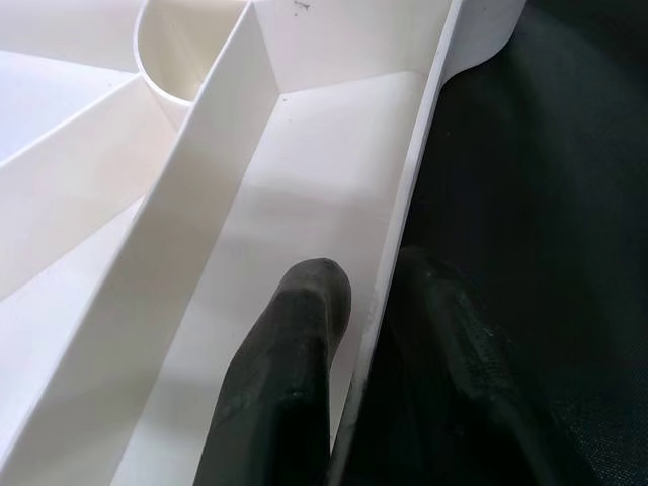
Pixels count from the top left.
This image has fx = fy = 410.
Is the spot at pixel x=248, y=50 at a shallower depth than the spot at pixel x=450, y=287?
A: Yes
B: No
B: No
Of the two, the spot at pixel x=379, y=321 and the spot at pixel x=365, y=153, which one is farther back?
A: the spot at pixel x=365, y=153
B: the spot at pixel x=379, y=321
A: the spot at pixel x=365, y=153
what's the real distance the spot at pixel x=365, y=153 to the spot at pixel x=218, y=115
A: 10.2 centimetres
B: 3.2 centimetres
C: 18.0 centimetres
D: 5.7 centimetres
D: 5.7 centimetres
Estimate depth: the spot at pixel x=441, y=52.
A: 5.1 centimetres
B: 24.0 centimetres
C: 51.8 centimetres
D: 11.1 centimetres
D: 11.1 centimetres
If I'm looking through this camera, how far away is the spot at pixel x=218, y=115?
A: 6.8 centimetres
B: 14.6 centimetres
B: 14.6 centimetres
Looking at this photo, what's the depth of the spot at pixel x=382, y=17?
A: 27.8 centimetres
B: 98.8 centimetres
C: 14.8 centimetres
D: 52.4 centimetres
C: 14.8 centimetres
